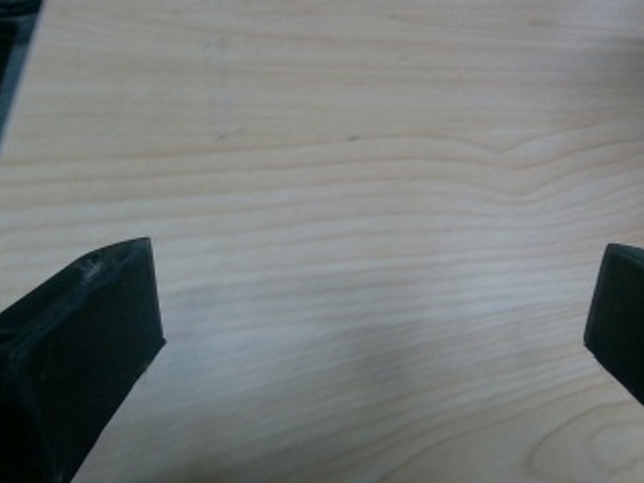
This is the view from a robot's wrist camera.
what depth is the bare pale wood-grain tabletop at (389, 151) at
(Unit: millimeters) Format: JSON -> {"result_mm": 188}
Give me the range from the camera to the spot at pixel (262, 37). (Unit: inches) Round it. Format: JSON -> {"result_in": 9}
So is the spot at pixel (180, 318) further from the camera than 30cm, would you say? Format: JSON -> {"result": false}
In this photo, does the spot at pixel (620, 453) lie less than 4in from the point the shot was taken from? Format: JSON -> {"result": false}
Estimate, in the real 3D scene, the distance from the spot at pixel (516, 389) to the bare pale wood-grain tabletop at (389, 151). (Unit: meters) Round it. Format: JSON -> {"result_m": 0.11}
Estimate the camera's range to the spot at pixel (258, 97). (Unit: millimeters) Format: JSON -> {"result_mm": 201}
